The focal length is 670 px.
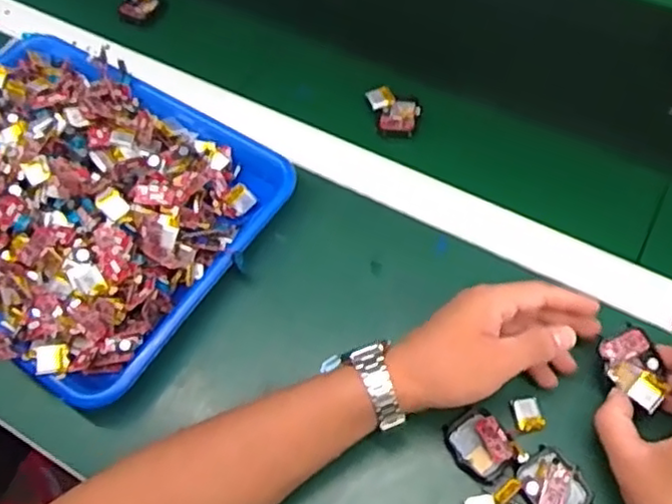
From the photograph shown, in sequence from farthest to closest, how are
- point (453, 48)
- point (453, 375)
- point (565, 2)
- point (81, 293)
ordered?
point (453, 48)
point (565, 2)
point (81, 293)
point (453, 375)

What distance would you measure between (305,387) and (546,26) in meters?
1.02

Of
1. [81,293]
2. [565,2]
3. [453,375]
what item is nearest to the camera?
[453,375]

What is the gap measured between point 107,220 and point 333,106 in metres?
0.23

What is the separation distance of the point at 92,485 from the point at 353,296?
0.737ft

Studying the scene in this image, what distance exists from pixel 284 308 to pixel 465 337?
0.16 meters

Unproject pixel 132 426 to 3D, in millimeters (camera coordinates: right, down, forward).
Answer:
(-148, 128, 494)

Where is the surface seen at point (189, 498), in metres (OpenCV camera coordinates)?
(-0.087, 0.146, 0.399)

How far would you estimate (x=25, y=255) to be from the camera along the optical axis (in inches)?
19.44

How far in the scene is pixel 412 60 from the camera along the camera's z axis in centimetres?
130.7

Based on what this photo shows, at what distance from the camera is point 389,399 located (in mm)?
414

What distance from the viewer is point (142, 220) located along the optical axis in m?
0.51

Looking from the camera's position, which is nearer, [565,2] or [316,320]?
[316,320]

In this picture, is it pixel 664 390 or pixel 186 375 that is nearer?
pixel 664 390

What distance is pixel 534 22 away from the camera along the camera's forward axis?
1221mm

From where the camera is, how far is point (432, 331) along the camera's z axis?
426 mm

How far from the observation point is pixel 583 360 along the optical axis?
0.46 m

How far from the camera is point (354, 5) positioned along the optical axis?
127.7 centimetres

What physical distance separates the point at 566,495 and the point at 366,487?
0.13 meters

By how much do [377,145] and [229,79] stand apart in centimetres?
15.9

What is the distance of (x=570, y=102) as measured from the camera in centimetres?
126.4

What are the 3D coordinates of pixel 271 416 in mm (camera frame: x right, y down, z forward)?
(-40, 102, 416)

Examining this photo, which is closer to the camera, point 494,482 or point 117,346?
point 494,482
